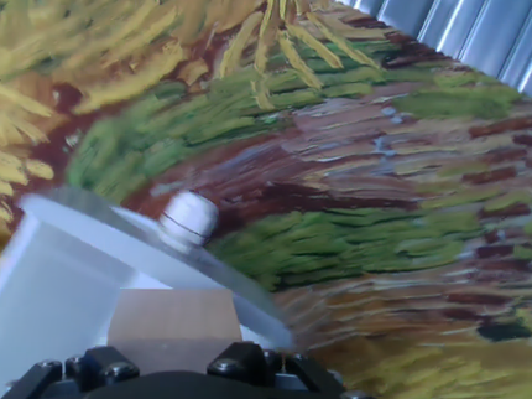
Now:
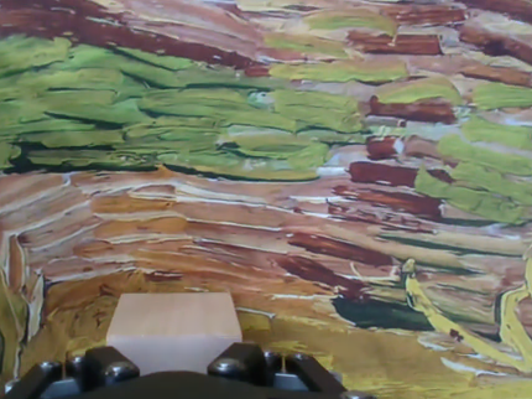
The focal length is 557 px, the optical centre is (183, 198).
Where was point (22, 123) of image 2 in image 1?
[279, 263]
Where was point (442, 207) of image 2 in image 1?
[531, 263]
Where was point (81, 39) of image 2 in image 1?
[306, 208]
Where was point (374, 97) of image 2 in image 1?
[482, 208]
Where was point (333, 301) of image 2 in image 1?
[477, 330]
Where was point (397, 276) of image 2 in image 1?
[511, 308]
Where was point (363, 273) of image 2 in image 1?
[491, 310]
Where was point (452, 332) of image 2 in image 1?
out of view
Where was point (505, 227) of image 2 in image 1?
out of view
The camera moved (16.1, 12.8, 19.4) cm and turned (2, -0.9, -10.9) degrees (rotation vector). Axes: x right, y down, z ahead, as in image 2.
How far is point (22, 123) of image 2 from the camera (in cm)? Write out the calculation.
Same point in image 1: (279, 263)
Lens distortion: small
Without the rotation = (279, 263) rotated by (-2, 0.9, 10.9) degrees = (273, 301)
Shift in x = 273 - 22 = 251 px
Pixels from centre = 273 - 183 = 90 px
Depth = (focal length * move right - pixels from centre * move ahead) / shift = (557 * 16.1 - 90 * 19.4) / 251 = (8967.7 - 1746) / 251 = 7221.7 / 251 = 28.8 cm
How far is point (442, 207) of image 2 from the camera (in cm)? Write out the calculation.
Same point in image 1: (531, 263)
Lens distortion: small
Without the rotation = (531, 263) rotated by (-2, 0.9, 10.9) degrees = (525, 350)
Shift in y = 350 - 207 = 143 px
Pixels from centre = 350 - 198 = 152 px
Depth = (focal length * move down - pixels from centre * move ahead) / shift = (557 * 12.8 - 152 * 19.4) / 143 = (7129.6 - 2948.8) / 143 = 4180.8 / 143 = 29.2 cm
